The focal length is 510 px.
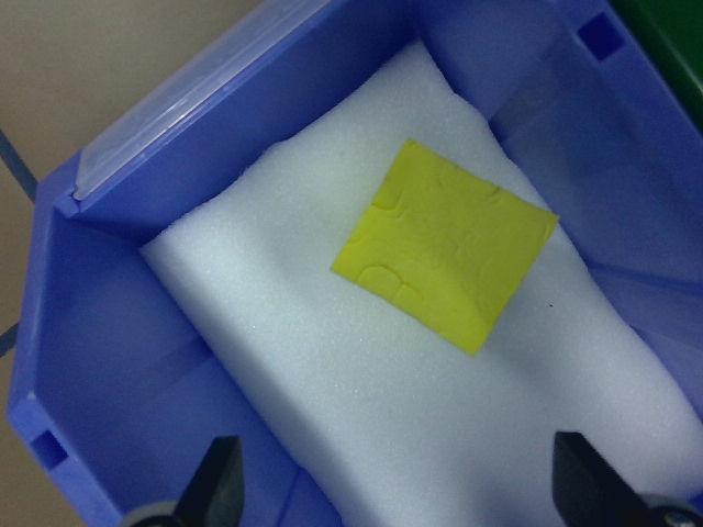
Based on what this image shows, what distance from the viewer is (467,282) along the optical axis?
0.599ft

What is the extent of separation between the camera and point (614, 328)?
0.786 feet

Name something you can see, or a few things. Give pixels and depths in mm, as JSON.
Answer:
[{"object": "yellow block", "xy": [445, 259], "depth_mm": 183}, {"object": "white foam liner", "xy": [361, 418], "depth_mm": 250}]

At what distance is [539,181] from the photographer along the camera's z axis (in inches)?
8.92

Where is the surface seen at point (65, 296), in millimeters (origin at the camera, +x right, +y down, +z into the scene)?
(-108, 12, 188)

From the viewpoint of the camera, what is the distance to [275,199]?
0.816 feet

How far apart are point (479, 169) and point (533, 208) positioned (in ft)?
0.213

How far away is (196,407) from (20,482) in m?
0.171

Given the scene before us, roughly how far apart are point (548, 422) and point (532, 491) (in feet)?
0.115

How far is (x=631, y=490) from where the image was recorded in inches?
4.43

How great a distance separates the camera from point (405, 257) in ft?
0.604

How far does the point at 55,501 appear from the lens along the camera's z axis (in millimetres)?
298

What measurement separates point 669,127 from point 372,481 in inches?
7.89

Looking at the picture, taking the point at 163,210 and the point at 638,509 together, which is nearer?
the point at 638,509

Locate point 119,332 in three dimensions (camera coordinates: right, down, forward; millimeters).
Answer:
(-95, 27, 203)

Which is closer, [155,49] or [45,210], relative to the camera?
[45,210]

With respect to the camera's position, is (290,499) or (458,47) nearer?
(458,47)

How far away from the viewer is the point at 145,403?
0.622 feet
